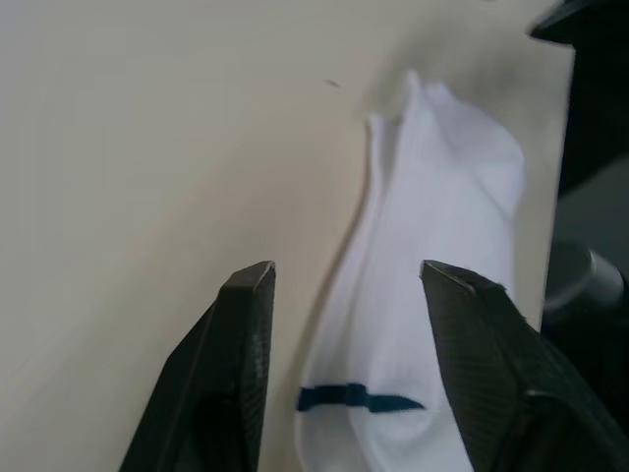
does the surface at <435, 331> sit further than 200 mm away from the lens No.
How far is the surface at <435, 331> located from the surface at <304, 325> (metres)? 0.092
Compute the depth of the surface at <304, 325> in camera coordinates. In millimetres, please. 177
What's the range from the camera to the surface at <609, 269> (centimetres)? 38.7
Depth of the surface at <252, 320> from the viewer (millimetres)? 69
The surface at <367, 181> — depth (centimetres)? 23.0
